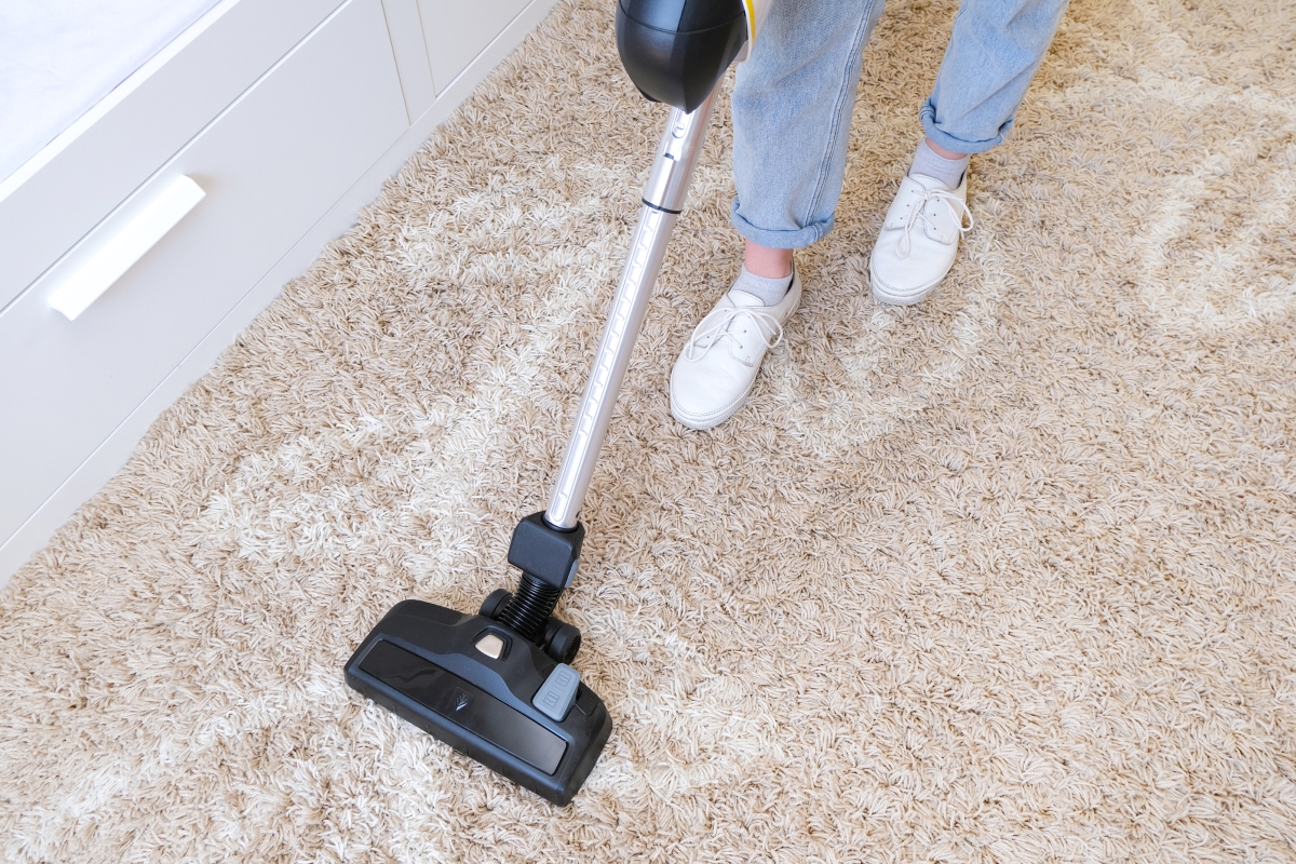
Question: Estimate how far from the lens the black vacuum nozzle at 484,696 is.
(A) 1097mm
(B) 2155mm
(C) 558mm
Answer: (A) 1097mm

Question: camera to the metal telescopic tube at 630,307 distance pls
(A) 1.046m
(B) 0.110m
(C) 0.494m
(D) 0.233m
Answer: (A) 1.046m

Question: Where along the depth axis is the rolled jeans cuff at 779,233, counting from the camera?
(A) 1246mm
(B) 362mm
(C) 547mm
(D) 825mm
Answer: (A) 1246mm

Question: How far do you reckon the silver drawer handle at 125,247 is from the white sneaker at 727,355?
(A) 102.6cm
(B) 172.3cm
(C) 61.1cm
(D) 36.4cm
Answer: (C) 61.1cm

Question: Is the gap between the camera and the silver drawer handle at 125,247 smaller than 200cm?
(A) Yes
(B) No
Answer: (A) Yes

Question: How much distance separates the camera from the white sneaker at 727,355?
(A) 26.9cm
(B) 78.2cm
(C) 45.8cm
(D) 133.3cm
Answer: (D) 133.3cm

